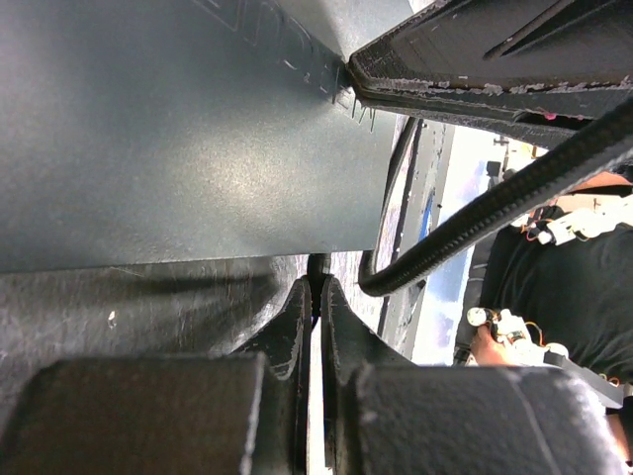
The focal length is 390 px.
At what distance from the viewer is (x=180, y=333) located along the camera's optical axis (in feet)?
0.354

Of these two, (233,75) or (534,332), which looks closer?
(233,75)

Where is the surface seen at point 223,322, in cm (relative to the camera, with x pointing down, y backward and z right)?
(2.7, -12.4, -3.2)

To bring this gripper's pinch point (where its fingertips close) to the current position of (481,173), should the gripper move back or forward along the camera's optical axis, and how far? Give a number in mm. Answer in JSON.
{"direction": "forward", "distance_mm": 537}

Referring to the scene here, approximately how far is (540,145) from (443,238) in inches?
2.35

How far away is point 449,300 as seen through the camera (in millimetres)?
585

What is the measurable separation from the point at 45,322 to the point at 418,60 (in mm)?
107

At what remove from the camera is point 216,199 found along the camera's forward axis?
77 millimetres

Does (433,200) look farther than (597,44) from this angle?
Yes

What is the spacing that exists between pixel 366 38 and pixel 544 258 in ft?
2.971

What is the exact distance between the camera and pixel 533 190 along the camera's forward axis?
6.0 cm

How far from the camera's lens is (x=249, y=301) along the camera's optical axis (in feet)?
0.444

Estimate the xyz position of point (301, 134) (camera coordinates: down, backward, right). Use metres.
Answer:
(-0.027, -0.100, -0.005)

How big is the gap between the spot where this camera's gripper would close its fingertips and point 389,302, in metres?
0.161

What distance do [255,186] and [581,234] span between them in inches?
38.12

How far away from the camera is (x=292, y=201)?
10.3 centimetres

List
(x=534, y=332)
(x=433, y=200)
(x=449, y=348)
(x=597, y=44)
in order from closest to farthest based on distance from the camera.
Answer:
(x=597, y=44), (x=433, y=200), (x=449, y=348), (x=534, y=332)

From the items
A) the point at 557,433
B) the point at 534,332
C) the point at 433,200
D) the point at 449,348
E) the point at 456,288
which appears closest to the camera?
the point at 557,433

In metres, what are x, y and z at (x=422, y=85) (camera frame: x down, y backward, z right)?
(-0.041, -0.103, 0.027)

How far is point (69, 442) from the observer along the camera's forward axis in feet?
0.096

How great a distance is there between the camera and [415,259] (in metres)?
0.081

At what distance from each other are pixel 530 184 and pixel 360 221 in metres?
0.092

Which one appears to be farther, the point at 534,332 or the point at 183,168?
the point at 534,332

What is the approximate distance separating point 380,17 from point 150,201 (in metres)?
0.111

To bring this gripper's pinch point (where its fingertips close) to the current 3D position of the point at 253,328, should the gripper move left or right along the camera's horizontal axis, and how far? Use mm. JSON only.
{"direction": "left", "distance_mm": 23}

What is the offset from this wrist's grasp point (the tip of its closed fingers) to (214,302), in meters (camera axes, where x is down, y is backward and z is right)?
(0.001, 0.031, -0.031)

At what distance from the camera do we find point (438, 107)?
0.353 feet
